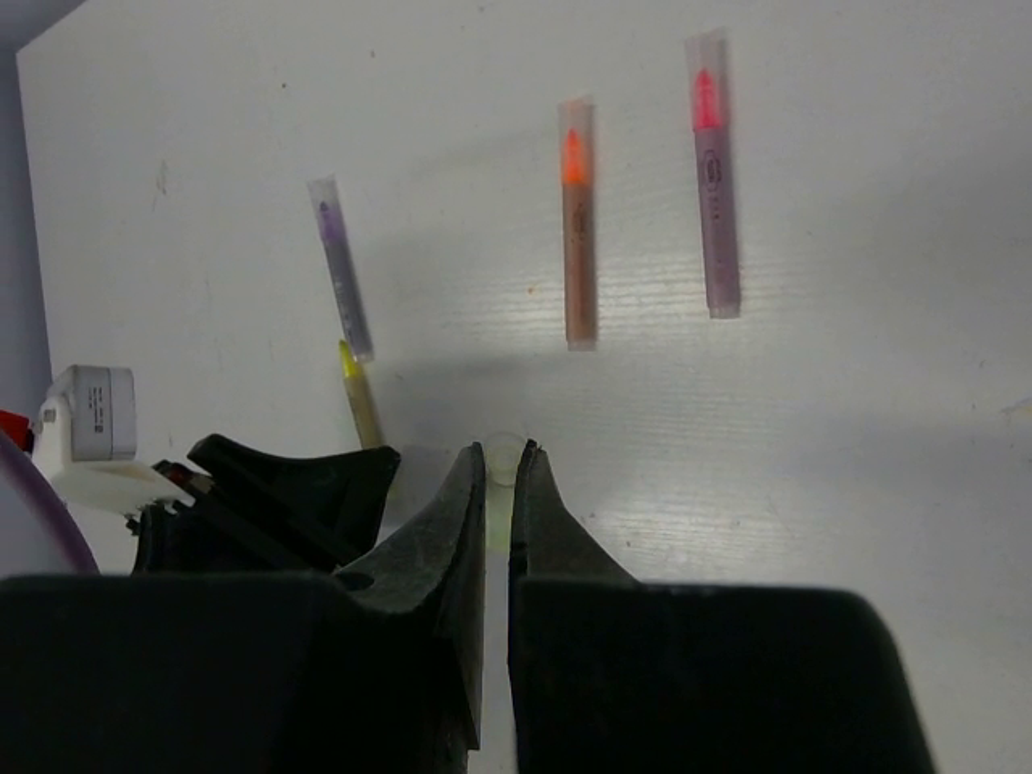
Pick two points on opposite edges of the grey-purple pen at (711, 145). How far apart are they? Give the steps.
True size ≈ 12.3 cm
Edge pixels: (704, 34), (722, 318)
Size in pixels = √((722 − 704)² + (318 − 34)²) = 285 px
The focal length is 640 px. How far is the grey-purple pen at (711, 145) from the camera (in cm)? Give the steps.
Distance from the camera = focal length × true size ÷ size in pixels = 640 × 12.3 ÷ 285 = 27.6 cm
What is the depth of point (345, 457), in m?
0.353
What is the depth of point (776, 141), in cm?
26.2
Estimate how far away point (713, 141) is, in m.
0.272
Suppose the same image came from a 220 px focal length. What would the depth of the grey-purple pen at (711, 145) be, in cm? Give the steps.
Distance from the camera = focal length × true size ÷ size in pixels = 220 × 12.3 ÷ 285 = 9.5 cm
